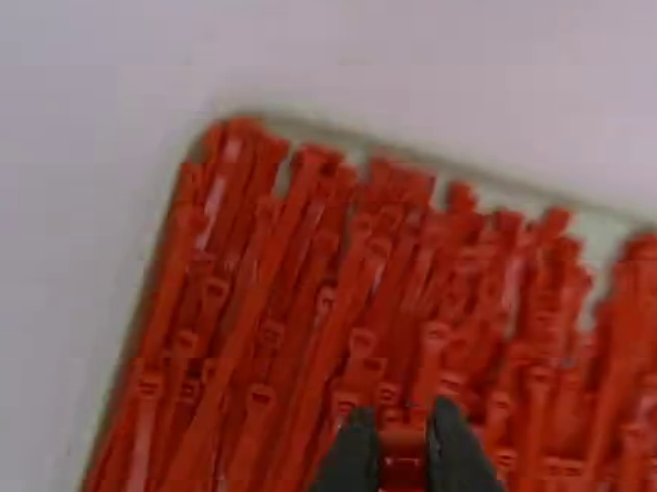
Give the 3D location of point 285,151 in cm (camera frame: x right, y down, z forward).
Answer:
(-1.6, -3.6, 22.5)

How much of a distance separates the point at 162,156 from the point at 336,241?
7.2cm

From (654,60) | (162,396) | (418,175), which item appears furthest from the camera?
(654,60)

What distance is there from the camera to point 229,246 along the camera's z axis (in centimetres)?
22.0

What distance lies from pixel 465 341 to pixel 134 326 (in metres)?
0.117

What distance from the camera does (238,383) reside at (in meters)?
0.213

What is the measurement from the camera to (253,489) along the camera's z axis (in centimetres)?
21.0

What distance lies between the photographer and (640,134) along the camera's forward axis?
25.1 centimetres

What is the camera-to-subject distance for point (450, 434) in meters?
0.080

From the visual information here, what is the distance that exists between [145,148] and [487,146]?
13.4 centimetres

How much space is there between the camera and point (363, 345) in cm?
21.8

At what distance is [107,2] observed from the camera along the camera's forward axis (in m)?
0.233

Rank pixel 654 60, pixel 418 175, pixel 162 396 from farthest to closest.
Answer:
1. pixel 654 60
2. pixel 418 175
3. pixel 162 396

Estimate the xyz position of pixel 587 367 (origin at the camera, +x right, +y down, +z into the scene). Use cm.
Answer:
(10.4, 4.9, 23.0)

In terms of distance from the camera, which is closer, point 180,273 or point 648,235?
point 180,273

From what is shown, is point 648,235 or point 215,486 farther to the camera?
point 648,235

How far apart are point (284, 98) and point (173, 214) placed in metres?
0.062

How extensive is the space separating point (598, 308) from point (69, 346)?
0.201 meters

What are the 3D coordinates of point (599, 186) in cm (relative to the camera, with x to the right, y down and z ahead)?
(11.7, -2.6, 24.5)

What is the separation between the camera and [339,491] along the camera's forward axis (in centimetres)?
6.7

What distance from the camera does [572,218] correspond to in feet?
0.789
